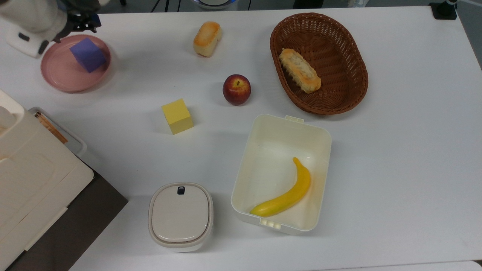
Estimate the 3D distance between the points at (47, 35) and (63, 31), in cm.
5.8
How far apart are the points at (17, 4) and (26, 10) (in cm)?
2.3
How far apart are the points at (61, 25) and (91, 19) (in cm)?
9.6
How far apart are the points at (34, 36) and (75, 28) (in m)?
0.137
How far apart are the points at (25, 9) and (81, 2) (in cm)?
8.5
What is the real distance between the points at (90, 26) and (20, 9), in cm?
26.8
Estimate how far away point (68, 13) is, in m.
0.702
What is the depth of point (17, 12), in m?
0.537
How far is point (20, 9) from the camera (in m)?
0.535
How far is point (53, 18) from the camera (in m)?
0.628
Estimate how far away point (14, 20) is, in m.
0.563
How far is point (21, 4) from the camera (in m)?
0.530
